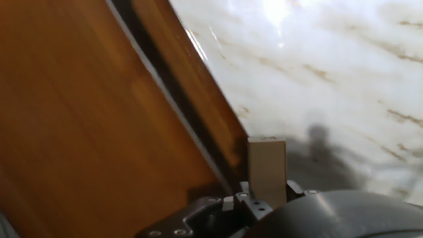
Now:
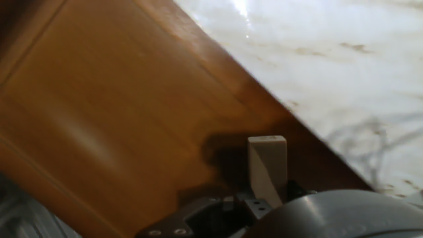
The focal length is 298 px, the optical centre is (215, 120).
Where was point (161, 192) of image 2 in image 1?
[40, 143]
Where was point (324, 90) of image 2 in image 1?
[276, 105]
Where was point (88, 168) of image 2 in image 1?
out of view
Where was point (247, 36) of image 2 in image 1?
[217, 32]
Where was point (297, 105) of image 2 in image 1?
[247, 111]
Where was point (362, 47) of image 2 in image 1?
[324, 74]
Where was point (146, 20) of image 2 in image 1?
out of view
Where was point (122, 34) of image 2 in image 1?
out of view
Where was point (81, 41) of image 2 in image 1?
out of view
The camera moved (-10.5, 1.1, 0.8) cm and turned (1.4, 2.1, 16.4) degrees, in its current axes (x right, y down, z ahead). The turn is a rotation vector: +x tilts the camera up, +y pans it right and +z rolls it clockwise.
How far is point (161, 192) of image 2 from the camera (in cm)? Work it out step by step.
Same point in image 1: (40, 143)
Lens distortion: small
With the camera's turn undone = (40, 143) rotated by (-1.4, -2.1, -16.4) degrees = (39, 202)
Shift in x = 39 - 161 = -122 px
Pixels from centre = 39 - 215 = -176 px
Depth = (focal length × move right - pixels from centre × move ahead) / shift = (298 × (-10.5) - (-176) × 0.8) / (-122) = (-3129 - (-140.8)) / (-122) = -2988.2 / (-122) = 24.5 cm
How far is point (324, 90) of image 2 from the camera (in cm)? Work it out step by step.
Same point in image 1: (276, 105)
Lens distortion: small
With the camera's turn undone = (276, 105) rotated by (-1.4, -2.1, -16.4) degrees = (259, 97)
Shift in x = 259 - 324 = -65 px
Pixels from centre = 259 - 215 = 44 px
Depth = (focal length × move right - pixels from centre × move ahead) / shift = (298 × (-10.5) - 44 × 0.8) / (-65) = (-3129 - 35.2) / (-65) = -3164.2 / (-65) = 48.7 cm
